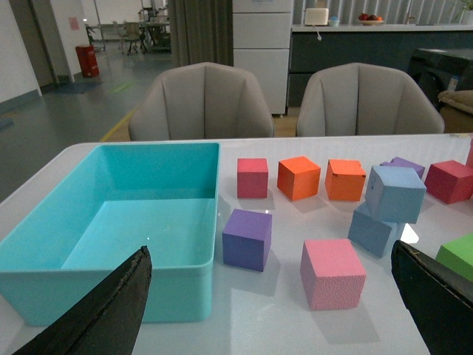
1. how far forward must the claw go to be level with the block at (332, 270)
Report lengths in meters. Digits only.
0.164
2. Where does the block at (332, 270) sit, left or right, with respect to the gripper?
right
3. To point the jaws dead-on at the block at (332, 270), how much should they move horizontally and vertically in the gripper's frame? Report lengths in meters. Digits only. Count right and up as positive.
0.102, -0.187
